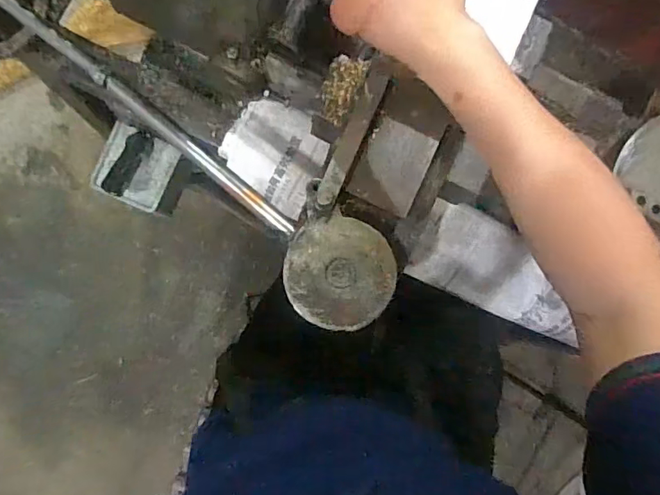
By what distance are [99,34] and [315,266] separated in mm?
1182

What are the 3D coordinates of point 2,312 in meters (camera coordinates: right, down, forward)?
(-0.812, 0.162, 1.269)

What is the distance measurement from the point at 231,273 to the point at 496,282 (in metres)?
0.796

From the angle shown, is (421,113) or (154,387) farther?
(154,387)

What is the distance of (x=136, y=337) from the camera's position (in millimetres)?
1309

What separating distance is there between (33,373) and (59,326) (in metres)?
0.128

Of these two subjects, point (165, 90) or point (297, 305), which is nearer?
point (297, 305)

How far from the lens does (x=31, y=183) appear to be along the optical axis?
1.294m

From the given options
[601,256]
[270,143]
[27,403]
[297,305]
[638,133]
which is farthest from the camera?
[27,403]

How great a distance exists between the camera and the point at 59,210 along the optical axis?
130.3 cm

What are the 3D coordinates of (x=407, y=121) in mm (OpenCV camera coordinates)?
(73, -118, 484)

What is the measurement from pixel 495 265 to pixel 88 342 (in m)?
1.087

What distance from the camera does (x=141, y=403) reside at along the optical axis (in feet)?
4.251

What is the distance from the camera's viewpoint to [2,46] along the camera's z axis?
22.35 inches

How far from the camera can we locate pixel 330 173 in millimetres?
457

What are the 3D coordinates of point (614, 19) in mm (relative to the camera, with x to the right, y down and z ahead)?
(376, -300, 680)

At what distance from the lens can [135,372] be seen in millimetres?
1304

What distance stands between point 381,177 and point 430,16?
6.50 inches

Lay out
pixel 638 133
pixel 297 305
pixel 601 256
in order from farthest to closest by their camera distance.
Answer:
pixel 638 133
pixel 297 305
pixel 601 256

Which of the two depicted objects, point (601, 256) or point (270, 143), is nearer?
point (601, 256)

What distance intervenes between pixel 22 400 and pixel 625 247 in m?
1.403

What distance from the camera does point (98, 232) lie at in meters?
1.311

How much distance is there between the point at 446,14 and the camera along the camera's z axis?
336mm
